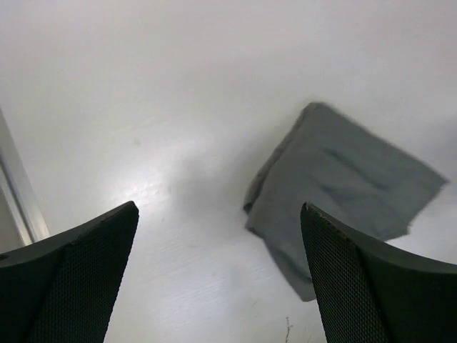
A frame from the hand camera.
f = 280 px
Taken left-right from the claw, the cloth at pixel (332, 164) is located 15cm right.
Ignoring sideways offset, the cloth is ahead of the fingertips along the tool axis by 18cm.
